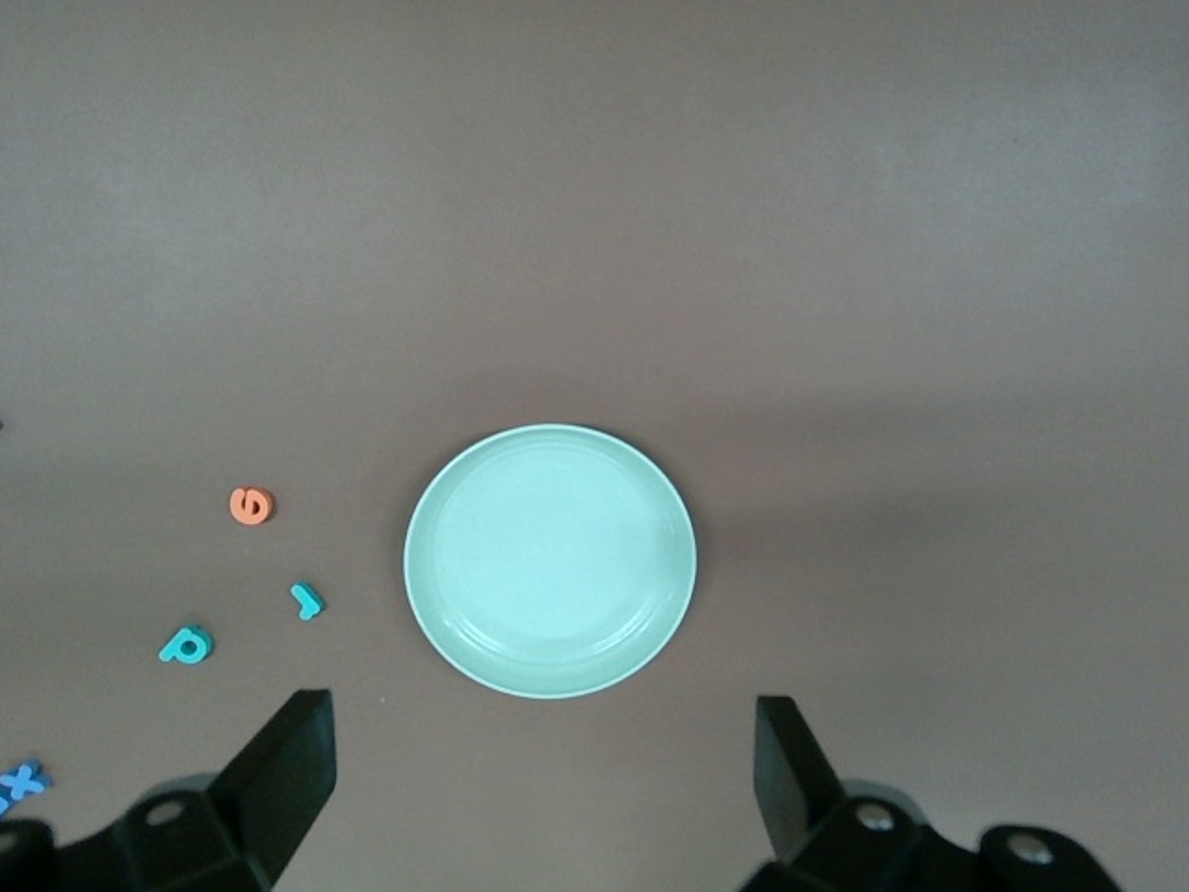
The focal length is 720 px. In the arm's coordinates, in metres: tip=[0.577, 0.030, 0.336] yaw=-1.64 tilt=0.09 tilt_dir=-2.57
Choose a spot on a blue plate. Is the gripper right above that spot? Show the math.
Blue plate: pixel (550, 556)
Spot straight below the gripper: (552, 447)
Gap right in the image ≈ -0.002 m
Gap up in the image ≈ -0.080 m
Image right, in the arm's axes = (cos(yaw), sin(yaw)) = (cos(-1.64), sin(-1.64)) = (-0.069, -0.998)
Image up, in the arm's axes = (-sin(yaw), cos(yaw)) = (0.998, -0.069)
Move = gap right * image right + gap up * image up = -0.002 * (-0.069, -0.998) + (-0.080) * (0.998, -0.069) = (-0.080, 0.008) m
Goal = tip + move = (0.577, 0.030) + (-0.080, 0.008) = (0.497, 0.038) m
Distance to move = sqrt((-0.080)^2 + 0.008^2) = 0.080 m
Lined up (within 0.02 m)? 0.080 >= 0.02, so no
